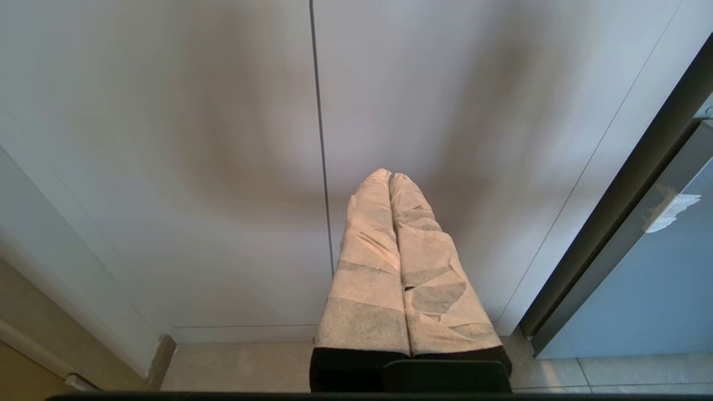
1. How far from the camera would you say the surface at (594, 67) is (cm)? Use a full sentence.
From the look of it, the surface at (594, 67) is 50.0 cm from the camera.
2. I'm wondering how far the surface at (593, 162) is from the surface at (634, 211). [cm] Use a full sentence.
The Euclidean distance from the surface at (634, 211) to the surface at (593, 162) measures 13.4 cm.
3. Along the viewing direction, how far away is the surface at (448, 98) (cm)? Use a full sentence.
Relative to the camera, the surface at (448, 98) sits at a depth of 52.4 cm.
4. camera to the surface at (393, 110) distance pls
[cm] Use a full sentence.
The surface at (393, 110) appears at a camera distance of 53.2 cm.
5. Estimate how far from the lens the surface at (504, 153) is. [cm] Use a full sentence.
Along the camera's viewing axis, the surface at (504, 153) is 60.2 cm out.
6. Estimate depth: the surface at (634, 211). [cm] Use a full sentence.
The depth of the surface at (634, 211) is 65.8 cm.
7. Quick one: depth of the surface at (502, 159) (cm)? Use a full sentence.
The surface at (502, 159) appears at a camera distance of 61.2 cm.
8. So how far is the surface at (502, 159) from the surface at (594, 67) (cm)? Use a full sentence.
The Euclidean distance from the surface at (502, 159) to the surface at (594, 67) measures 17.9 cm.
